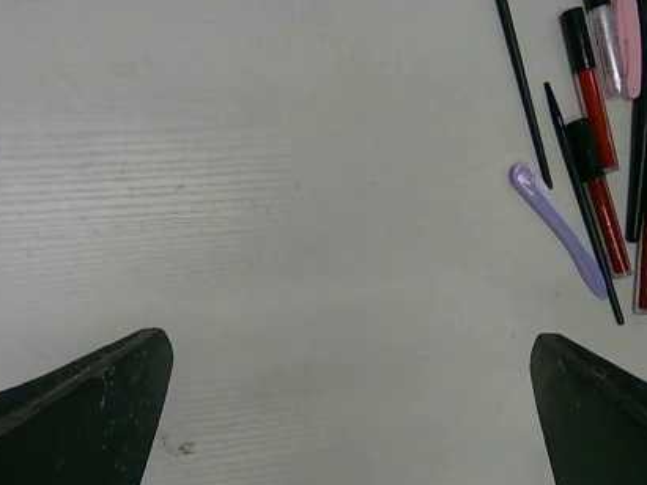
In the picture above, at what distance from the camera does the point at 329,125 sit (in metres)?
0.333

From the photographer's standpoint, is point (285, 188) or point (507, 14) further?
point (507, 14)

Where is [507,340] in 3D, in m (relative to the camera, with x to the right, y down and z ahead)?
(0.110, 0.059, 0.357)

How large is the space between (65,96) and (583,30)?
294 millimetres

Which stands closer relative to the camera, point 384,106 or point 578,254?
point 384,106

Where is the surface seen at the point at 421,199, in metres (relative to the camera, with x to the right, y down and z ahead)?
(0.055, -0.024, 0.346)

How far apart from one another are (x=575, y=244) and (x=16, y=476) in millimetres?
343

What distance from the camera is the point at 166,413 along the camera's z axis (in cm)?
30.5

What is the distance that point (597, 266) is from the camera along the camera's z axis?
1.227ft

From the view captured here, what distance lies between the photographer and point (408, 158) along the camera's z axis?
0.345 m

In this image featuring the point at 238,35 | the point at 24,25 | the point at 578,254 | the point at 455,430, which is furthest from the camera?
the point at 578,254

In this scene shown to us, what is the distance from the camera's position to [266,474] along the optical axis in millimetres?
316

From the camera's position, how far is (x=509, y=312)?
357 millimetres

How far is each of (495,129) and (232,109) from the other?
15.3cm

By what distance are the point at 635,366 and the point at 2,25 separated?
400 millimetres

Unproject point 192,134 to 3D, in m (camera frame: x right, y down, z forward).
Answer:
(-0.064, -0.053, 0.315)

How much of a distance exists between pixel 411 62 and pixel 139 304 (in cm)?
19.6

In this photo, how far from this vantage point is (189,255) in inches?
12.26

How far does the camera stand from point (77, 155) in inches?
11.83

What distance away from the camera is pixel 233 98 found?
321mm

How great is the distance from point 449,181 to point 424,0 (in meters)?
0.104

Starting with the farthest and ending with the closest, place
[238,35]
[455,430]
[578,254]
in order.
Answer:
[578,254], [455,430], [238,35]

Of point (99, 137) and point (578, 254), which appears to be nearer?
point (99, 137)
